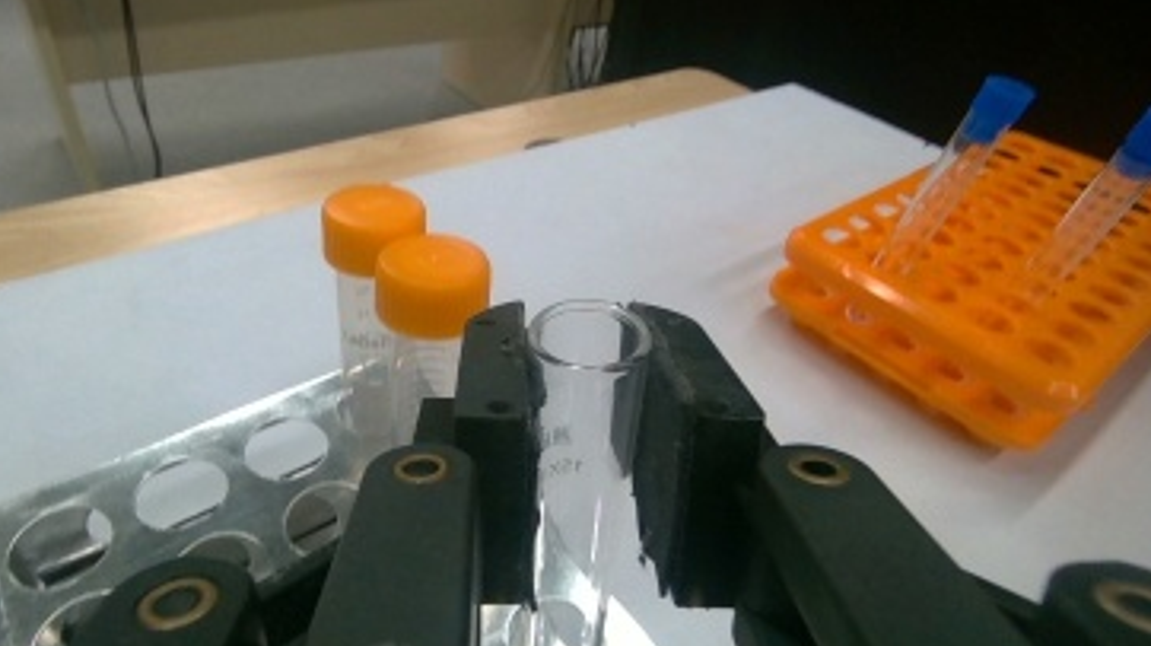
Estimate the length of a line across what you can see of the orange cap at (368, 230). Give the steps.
Real size ≈ 1.9 cm
Edges: (325, 230), (424, 230)
Size in the image = 424 − 325 = 99 px
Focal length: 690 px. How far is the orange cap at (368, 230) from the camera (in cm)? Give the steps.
Depth = focal length × real size ÷ size in the image = 690 × 1.9 ÷ 99 = 13.2 cm
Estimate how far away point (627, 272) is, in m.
0.355
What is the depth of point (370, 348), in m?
0.137
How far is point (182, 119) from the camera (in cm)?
188.2
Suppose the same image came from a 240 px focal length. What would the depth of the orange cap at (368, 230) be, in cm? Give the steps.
Depth = focal length × real size ÷ size in the image = 240 × 1.9 ÷ 99 = 4.6 cm
